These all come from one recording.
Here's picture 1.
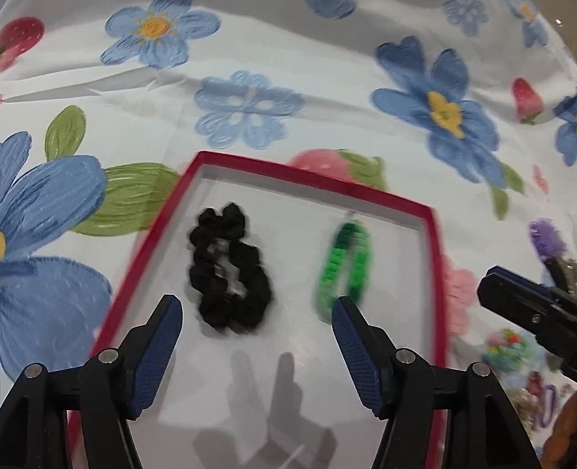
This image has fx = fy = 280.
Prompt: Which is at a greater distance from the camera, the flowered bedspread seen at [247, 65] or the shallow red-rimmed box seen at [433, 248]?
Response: flowered bedspread

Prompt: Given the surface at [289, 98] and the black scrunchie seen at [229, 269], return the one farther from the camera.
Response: surface at [289, 98]

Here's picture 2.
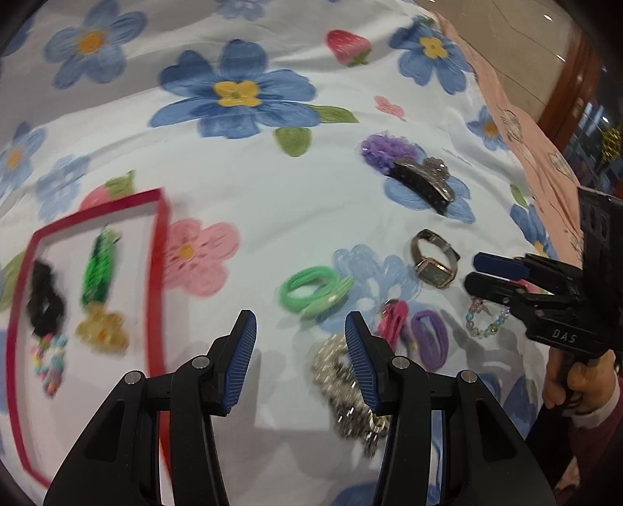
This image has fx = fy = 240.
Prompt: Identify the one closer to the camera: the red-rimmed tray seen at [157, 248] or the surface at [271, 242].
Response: red-rimmed tray seen at [157, 248]

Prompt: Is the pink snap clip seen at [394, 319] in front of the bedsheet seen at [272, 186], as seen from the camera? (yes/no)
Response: yes

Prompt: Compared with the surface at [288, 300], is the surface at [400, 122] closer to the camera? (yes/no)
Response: no

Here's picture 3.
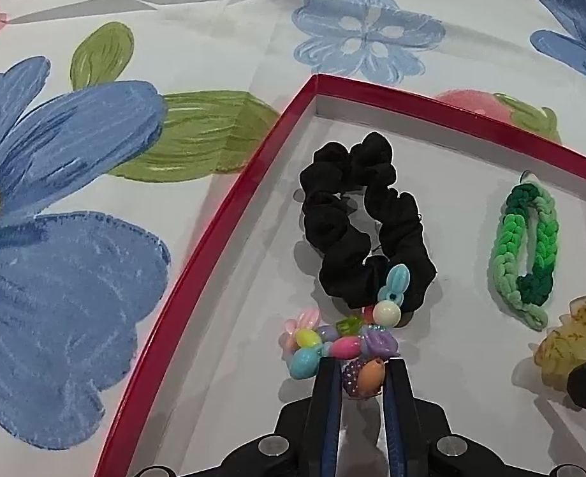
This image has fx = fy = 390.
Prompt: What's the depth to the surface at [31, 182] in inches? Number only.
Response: 6.9

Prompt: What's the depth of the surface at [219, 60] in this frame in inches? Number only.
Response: 9.4

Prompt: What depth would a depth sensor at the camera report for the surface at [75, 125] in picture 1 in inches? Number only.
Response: 8.0

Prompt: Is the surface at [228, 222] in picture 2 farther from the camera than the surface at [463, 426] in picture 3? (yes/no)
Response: yes

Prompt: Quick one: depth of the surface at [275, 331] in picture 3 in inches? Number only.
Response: 5.8

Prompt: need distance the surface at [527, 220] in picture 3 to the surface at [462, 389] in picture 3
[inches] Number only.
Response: 3.8

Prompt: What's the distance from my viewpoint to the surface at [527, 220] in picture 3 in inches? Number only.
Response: 6.9

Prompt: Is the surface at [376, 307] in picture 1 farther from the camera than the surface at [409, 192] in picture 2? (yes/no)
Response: no

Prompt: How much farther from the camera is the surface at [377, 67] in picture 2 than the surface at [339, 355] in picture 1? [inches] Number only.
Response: 9.4

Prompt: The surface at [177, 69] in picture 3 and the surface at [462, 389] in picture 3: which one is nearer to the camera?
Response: surface at [462, 389] in picture 3

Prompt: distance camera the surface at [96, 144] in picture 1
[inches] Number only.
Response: 8.0

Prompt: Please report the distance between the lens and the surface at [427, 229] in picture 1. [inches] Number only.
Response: 9.1

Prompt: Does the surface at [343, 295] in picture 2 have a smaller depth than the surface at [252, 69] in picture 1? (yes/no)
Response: yes

